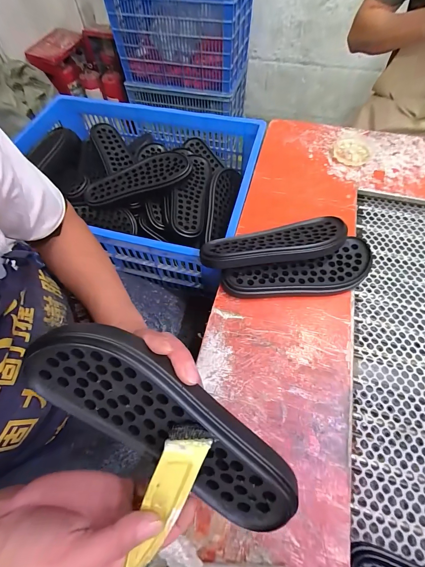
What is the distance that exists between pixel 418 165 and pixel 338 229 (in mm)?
351

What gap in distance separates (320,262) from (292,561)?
16.36 inches

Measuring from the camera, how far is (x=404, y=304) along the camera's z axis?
0.519 metres

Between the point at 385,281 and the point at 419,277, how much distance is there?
0.069 meters

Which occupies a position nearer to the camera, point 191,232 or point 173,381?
point 173,381

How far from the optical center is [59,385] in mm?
250

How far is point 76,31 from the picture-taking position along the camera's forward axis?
193.4 cm

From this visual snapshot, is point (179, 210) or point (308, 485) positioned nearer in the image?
point (308, 485)

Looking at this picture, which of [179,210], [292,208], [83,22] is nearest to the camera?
[292,208]

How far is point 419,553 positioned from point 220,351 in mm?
352

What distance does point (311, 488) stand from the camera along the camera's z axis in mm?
342

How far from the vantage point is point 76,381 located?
0.804 ft

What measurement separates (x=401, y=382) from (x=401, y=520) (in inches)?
7.21

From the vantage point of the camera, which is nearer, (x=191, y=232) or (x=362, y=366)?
(x=362, y=366)

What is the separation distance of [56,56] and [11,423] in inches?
96.41

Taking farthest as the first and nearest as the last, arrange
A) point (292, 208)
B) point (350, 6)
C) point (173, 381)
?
1. point (350, 6)
2. point (292, 208)
3. point (173, 381)

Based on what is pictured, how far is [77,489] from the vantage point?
236mm

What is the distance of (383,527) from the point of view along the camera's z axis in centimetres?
36.0

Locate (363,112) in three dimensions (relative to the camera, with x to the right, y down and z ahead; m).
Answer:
(0.490, -0.556, 0.864)

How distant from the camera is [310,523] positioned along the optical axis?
327 mm

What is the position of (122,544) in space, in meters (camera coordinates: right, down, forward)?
(-0.067, 0.193, 0.196)

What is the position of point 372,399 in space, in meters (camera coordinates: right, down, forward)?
(0.256, 0.186, 0.434)

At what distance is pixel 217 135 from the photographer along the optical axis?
78.3 cm
